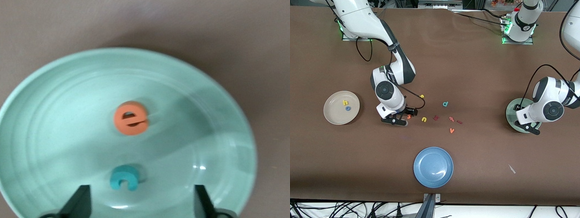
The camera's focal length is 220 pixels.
Prompt: How far does the camera sit from the green plate at (43, 114)? Report lengths in mm. Tell me briefly.
Response: In camera coordinates, the green plate at (43, 114) has a depth of 163 millimeters.

Prompt: Tell me the distance between the green plate at (43, 114) and point (132, 124). Report lengths in mm. Tell me briefly.
Response: The green plate at (43, 114) and point (132, 124) are 66 millimeters apart.

Prompt: distance from camera to point (69, 107)? Report lengths in mm. Tell me briefly.
Response: The depth of point (69, 107) is 164 millimeters.

Prompt: Distance of point (135, 140) from the lens? Report lengths in mm. Tell me briefly.
Response: The distance from the camera to point (135, 140) is 175 millimeters.

Prompt: Give me the depth of point (47, 116). Report lengths in mm. Tell me briefly.
Response: Seen from the camera, point (47, 116) lies at a depth of 165 millimeters.

Prompt: Compute the depth of point (182, 158) in camera coordinates. Report lengths in mm. Tell me briefly.
Response: The distance from the camera to point (182, 158) is 179 millimeters.

